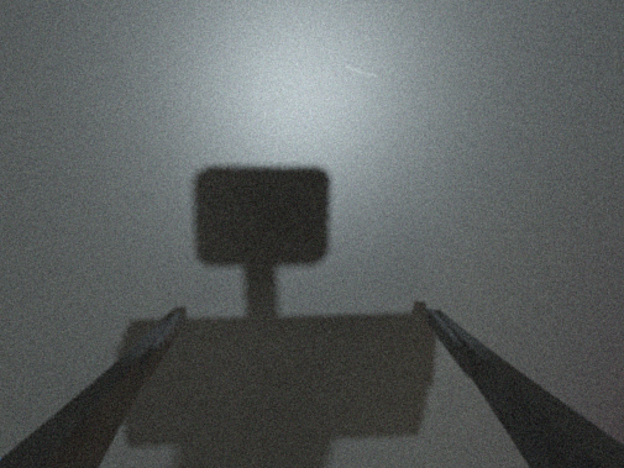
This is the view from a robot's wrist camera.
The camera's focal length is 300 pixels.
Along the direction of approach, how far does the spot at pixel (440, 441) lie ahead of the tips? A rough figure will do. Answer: 1 cm
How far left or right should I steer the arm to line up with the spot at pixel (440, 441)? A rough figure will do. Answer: right by 7 cm
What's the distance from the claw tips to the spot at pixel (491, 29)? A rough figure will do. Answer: 14 cm
